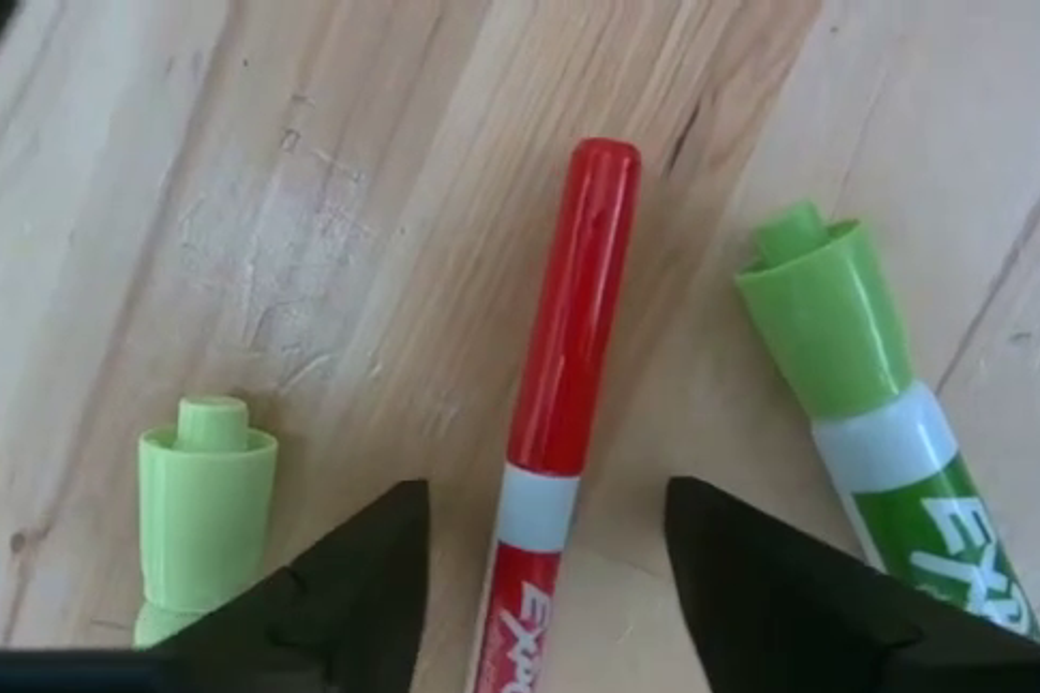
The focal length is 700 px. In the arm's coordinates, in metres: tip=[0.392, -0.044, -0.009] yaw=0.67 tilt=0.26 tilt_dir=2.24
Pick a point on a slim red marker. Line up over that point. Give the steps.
Slim red marker: pixel (539, 449)
Where the gripper would land: (555, 514)
Gap right in the image ≈ -0.003 m
Gap up in the image ≈ 0.012 m
Image right, in the arm's axes = (cos(yaw), sin(yaw)) = (cos(0.67), sin(0.67)) = (0.784, 0.621)
Image up, in the arm's axes = (-sin(yaw), cos(yaw)) = (-0.621, 0.784)
Move = gap right × image right + gap up × image up = -0.003 × (0.784, 0.621) + 0.012 × (-0.621, 0.784) = (-0.010, 0.008) m
Target = tip + move = (0.392, -0.044) + (-0.010, 0.008) = (0.382, -0.036) m
Length of the move = √((-0.010)² + 0.008²) = 0.013 m
Lined up to begin with (within 0.02 m)? 0.013 < 0.02, so yes
